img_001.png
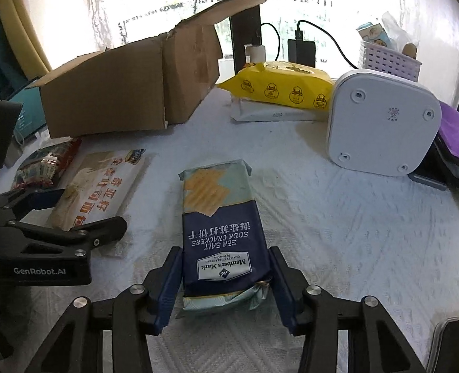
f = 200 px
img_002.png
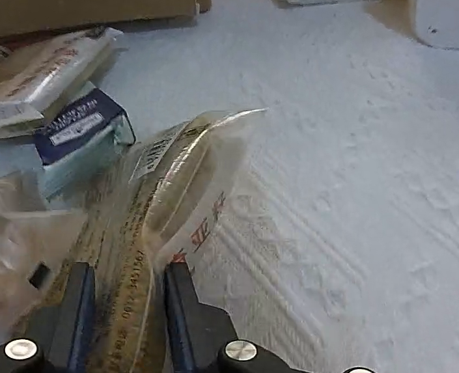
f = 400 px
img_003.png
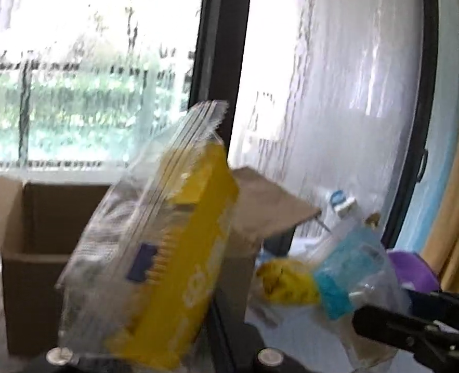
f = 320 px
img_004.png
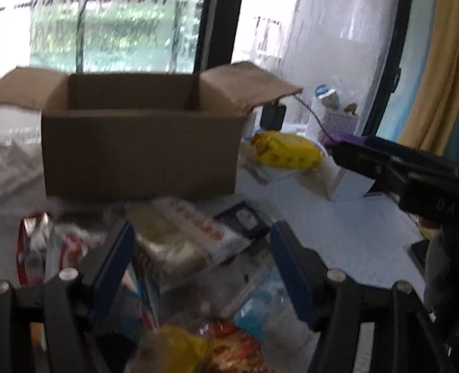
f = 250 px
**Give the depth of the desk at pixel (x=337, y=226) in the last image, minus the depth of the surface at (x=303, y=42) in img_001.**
4.8 in

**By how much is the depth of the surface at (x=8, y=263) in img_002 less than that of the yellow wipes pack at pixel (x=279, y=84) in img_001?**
2.5 in

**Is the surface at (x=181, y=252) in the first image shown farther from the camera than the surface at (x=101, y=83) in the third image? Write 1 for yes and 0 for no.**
0

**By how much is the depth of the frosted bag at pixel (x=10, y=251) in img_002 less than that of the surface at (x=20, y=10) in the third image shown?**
10.0 in

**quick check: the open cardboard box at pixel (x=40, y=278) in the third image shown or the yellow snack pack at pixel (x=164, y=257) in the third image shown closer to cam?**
The yellow snack pack

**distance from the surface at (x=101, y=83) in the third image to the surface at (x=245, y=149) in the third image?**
About 12.1 in

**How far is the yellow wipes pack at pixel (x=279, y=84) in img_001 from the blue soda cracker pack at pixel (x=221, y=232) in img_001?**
About 7.0 in

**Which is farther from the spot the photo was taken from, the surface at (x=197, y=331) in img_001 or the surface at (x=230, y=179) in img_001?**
The surface at (x=230, y=179) in img_001

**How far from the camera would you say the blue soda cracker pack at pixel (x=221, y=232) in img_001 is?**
About 4.6 in

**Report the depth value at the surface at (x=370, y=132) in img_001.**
About 5.1 in

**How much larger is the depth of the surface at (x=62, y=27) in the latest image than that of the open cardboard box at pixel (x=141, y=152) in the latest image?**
About 3.7 in

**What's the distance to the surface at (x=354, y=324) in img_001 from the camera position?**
About 2.2 in

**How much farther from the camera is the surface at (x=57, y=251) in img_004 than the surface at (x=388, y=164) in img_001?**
0.9 in

